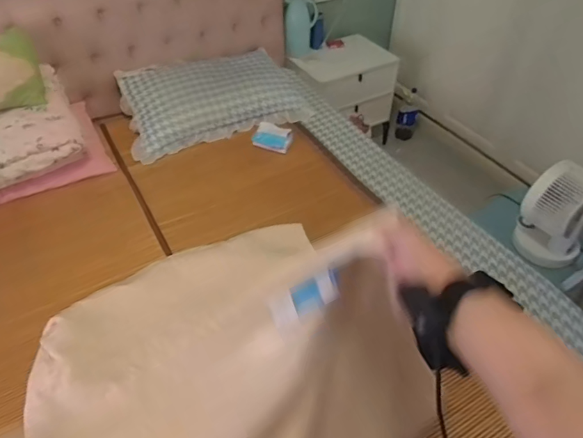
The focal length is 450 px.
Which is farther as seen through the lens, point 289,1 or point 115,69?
point 289,1

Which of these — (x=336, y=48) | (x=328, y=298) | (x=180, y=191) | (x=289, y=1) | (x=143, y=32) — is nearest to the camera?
(x=328, y=298)

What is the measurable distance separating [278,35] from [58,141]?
1274mm

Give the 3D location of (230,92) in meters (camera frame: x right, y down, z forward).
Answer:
(-0.274, -0.569, 1.996)

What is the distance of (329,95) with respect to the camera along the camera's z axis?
2502 mm

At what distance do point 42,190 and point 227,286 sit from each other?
83.6 centimetres

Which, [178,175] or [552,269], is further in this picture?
[178,175]

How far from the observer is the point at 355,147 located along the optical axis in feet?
6.240

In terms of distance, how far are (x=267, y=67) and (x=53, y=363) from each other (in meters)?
1.651

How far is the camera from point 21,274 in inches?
57.02

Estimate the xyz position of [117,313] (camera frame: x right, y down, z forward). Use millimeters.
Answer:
(-477, 258, 1223)

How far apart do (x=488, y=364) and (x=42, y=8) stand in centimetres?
198.3

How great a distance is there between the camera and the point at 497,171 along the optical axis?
2.580 meters

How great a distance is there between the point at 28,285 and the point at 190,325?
60.1cm

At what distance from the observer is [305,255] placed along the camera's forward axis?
4.801 feet

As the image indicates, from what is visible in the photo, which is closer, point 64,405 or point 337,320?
point 337,320

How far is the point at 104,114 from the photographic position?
6.676 ft

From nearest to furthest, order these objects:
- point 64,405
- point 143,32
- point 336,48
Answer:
point 64,405
point 143,32
point 336,48

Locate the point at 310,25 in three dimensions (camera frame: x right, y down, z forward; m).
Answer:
(0.104, -1.066, 2.445)

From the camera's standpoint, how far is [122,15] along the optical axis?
1.856m

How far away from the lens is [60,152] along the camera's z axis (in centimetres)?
157.4

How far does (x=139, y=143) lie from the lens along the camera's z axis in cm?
185.9

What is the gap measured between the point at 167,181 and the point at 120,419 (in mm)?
915
